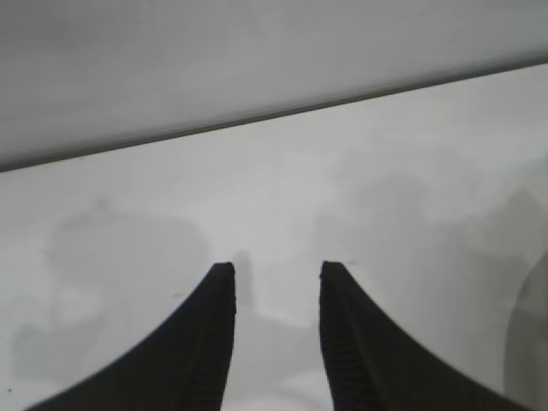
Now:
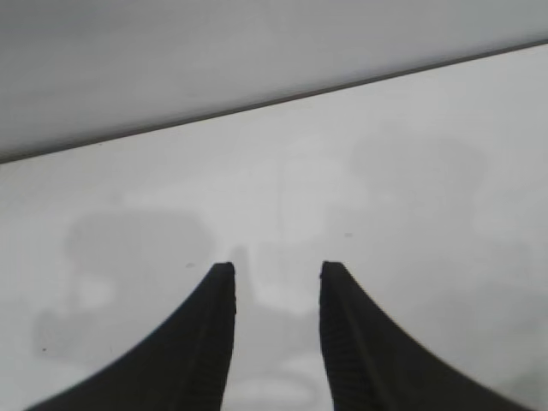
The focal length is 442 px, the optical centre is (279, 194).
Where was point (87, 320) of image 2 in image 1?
[62, 351]
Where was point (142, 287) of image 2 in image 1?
[124, 314]
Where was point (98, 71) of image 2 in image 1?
[81, 79]
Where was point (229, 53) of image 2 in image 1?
[224, 63]
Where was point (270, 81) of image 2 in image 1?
[266, 94]
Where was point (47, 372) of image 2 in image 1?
out of view
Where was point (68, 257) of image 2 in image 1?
[43, 281]
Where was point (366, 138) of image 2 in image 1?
[365, 155]
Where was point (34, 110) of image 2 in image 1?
[10, 121]
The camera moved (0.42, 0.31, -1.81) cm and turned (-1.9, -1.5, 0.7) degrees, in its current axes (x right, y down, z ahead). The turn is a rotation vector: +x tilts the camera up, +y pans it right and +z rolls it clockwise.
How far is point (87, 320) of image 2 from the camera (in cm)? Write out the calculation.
In image 1: (62, 351)
Lens distortion: small
Without the rotation = (62, 351) rotated by (1.9, 1.5, -0.7) degrees = (80, 335)
Shift in y = 335 - 320 = 15 px
Pixels from centre = 335 - 194 = 141 px
Depth = (focal length * move down - pixels from centre * move ahead) / shift = (442 * 0.31 - 141 * (-1.81)) / 15 = (137.02 - (-255.21)) / 15 = 392.23 / 15 = 26.1 cm
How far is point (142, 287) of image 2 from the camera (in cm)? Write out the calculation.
In image 1: (124, 314)
Lens distortion: small
Without the rotation = (124, 314) rotated by (1.9, 1.5, -0.7) degrees = (139, 299)
Shift in y = 299 - 287 = 12 px
Pixels from centre = 299 - 194 = 105 px
Depth = (focal length * move down - pixels from centre * move ahead) / shift = (442 * 0.31 - 105 * (-1.81)) / 12 = (137.02 - (-190.05)) / 12 = 327.07 / 12 = 27.3 cm
